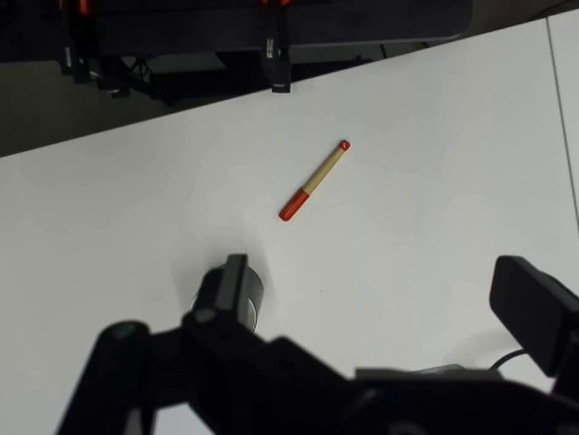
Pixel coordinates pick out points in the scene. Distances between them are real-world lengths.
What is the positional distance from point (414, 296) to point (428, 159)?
18.8 centimetres

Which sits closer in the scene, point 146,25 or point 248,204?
point 146,25

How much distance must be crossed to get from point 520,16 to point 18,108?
166.9 cm

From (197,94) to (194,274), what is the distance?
2.856 feet

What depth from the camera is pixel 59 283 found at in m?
0.65

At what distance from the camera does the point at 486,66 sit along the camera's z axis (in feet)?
1.89

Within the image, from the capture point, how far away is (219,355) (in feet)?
0.33

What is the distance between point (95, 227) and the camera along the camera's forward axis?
638mm

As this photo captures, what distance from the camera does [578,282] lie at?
0.61 meters

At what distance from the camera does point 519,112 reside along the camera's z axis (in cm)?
58.1

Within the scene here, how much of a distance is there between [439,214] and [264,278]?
254mm

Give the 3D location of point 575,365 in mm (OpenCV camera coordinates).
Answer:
(60, 31, 95)

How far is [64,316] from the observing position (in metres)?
0.66

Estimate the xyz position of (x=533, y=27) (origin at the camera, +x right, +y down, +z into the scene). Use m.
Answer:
(0.304, -0.236, 0.565)

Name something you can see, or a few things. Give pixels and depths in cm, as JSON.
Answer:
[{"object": "mug", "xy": [256, 286], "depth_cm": 62.5}]

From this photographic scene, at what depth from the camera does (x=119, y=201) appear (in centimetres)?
63.1

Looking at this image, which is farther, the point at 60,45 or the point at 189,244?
the point at 189,244
